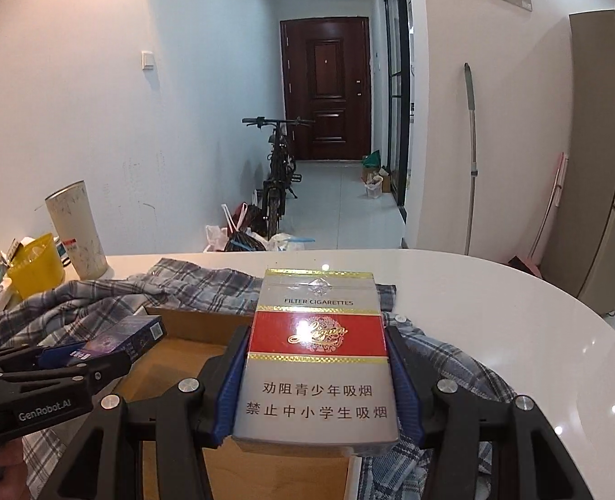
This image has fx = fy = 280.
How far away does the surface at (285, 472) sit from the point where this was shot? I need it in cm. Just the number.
15.2
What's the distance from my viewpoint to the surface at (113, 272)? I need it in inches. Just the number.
16.2
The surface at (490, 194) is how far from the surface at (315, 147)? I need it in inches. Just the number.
119.1
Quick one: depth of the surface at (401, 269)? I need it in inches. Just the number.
15.0
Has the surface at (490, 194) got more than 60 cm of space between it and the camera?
Yes.
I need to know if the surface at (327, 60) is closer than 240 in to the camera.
Yes.
